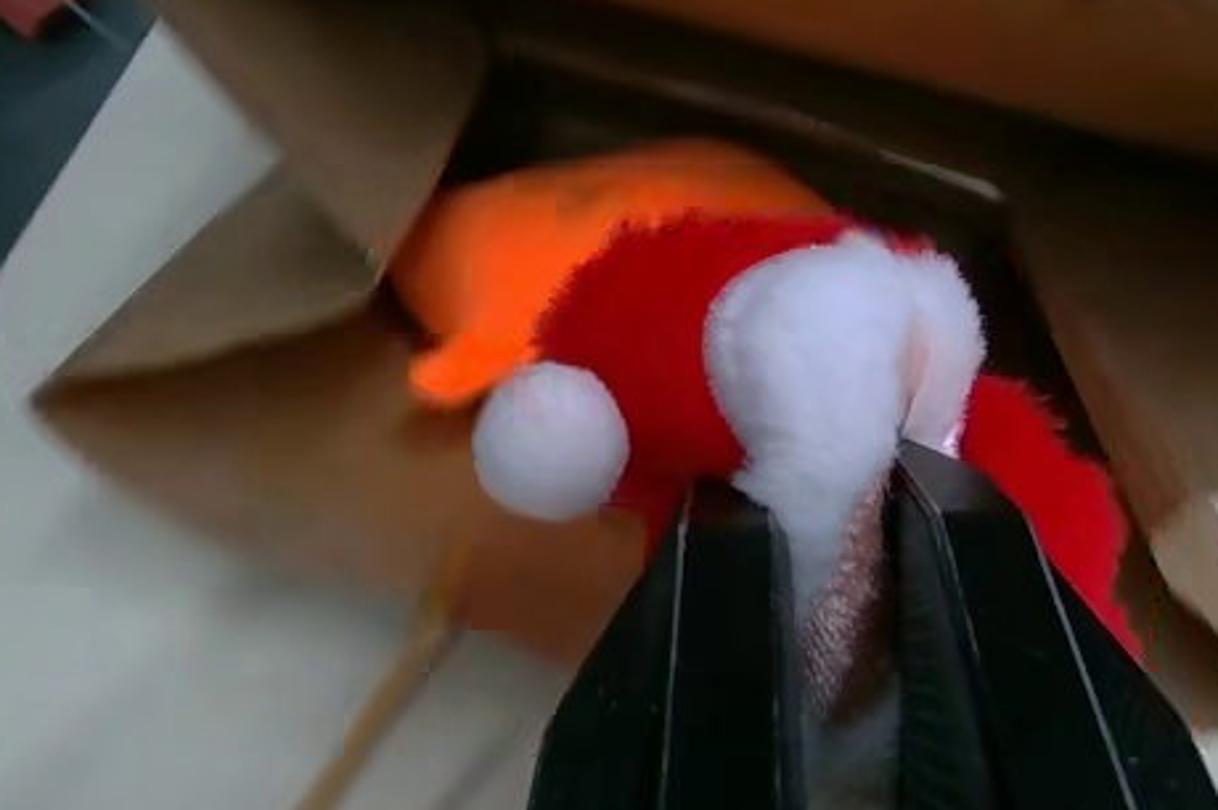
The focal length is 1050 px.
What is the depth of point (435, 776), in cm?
17.5
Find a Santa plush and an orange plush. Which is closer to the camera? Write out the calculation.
Santa plush: pixel (763, 356), depth ≈ 9.1 cm
Orange plush: pixel (493, 244), depth ≈ 19.2 cm
Depths: 9.1 < 19.2
Answer: Santa plush
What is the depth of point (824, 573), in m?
0.08
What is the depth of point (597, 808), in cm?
6.0
